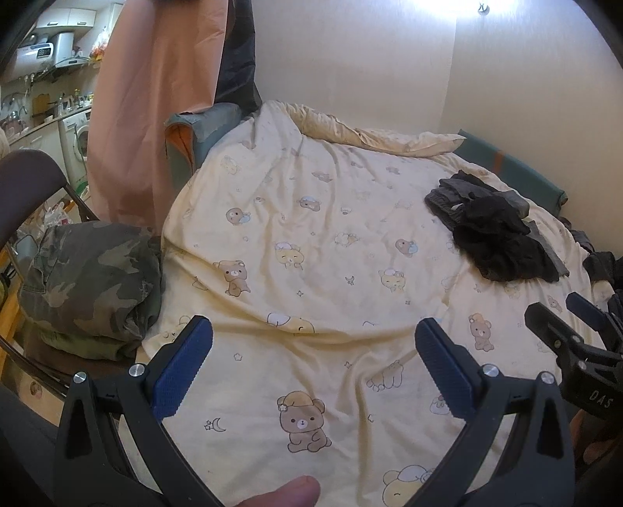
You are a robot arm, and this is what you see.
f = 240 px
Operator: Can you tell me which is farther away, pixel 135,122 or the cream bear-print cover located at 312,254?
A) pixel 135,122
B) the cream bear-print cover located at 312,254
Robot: A) pixel 135,122
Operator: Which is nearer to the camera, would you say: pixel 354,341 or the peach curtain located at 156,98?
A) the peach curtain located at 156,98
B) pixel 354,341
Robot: B) pixel 354,341
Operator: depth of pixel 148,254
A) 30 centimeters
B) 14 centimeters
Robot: A) 30 centimeters
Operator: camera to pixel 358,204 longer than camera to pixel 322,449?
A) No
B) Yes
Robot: B) Yes
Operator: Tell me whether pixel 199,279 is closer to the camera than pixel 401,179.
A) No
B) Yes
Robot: B) Yes
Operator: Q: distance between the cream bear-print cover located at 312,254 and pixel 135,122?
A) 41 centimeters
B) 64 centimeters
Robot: B) 64 centimeters
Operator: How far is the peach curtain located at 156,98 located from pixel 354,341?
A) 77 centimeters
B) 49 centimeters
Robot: A) 77 centimeters
